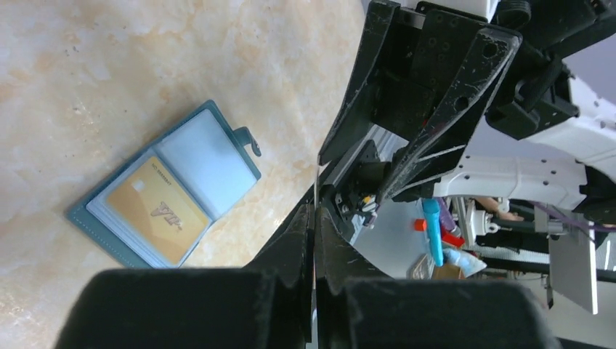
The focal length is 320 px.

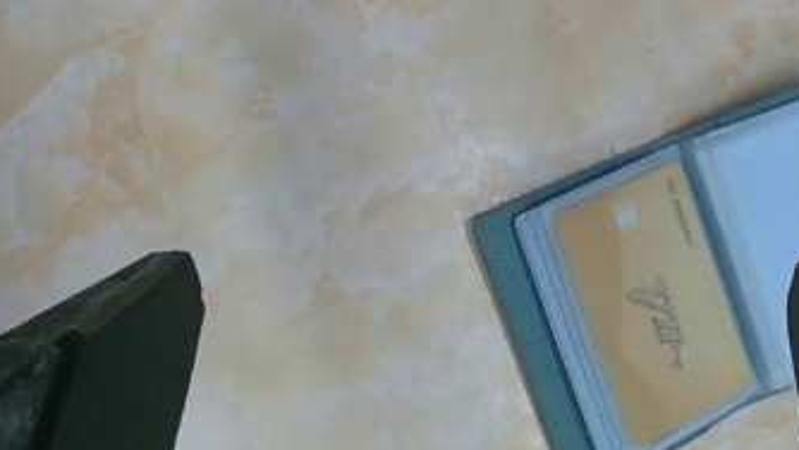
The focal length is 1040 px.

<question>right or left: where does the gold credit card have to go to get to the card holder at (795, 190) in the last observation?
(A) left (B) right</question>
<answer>B</answer>
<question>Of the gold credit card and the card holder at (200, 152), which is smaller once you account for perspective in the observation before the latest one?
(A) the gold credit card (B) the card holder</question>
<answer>A</answer>
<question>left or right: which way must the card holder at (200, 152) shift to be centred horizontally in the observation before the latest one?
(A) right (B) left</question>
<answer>A</answer>
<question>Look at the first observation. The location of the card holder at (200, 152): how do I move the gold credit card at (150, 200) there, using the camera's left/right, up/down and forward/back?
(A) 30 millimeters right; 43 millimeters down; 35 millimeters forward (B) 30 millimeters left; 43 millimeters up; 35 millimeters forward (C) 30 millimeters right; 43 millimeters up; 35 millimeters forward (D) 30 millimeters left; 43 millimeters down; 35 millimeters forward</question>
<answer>C</answer>
